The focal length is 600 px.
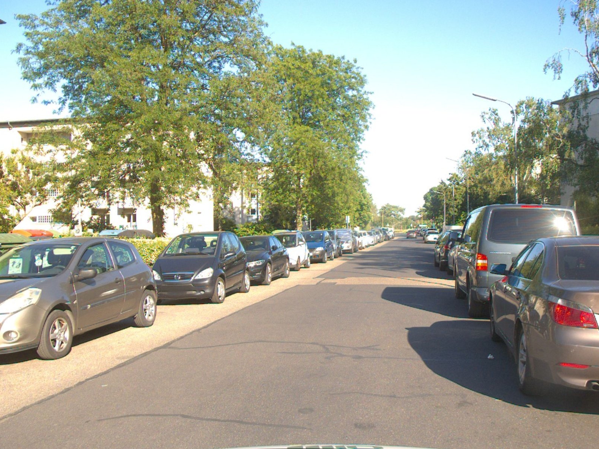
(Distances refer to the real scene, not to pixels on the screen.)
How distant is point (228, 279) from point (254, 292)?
1.97 metres

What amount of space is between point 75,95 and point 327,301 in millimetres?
20894

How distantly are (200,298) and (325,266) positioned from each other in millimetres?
13813

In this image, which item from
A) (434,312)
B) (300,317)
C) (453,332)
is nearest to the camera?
(453,332)

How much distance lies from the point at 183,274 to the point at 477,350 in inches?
289

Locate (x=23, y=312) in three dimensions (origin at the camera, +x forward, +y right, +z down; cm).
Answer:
(723, -330, 100)

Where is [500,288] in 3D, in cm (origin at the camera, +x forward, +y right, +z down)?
(841, 280, 85)

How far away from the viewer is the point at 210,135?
28.3 m

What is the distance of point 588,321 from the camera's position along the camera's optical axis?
5.13 meters

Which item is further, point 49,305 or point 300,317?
point 300,317

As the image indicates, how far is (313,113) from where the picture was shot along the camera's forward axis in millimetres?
69650

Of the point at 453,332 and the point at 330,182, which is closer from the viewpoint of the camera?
the point at 453,332

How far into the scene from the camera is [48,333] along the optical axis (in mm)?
7424

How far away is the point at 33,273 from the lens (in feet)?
31.1

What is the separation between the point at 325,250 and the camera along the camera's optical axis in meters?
29.8

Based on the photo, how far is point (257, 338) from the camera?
8.60 metres

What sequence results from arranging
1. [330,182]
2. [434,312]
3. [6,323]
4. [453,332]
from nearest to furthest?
[6,323], [453,332], [434,312], [330,182]

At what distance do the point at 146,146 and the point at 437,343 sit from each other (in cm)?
1930

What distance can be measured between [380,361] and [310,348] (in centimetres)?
120

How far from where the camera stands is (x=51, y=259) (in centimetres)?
959

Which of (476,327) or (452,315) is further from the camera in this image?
(452,315)

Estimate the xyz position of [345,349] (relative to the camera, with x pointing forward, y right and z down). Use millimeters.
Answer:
(7795, 591, 1532)

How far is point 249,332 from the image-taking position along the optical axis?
9249 mm
